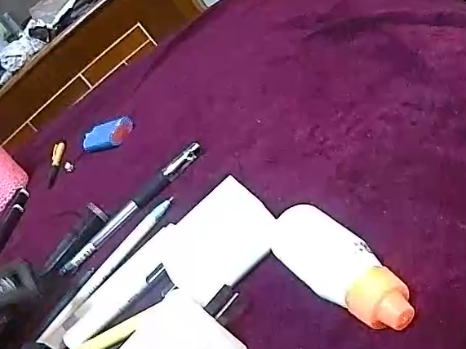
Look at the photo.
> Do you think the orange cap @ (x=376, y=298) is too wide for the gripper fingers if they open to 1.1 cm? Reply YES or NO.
YES
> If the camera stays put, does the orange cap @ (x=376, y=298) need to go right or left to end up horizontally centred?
Left
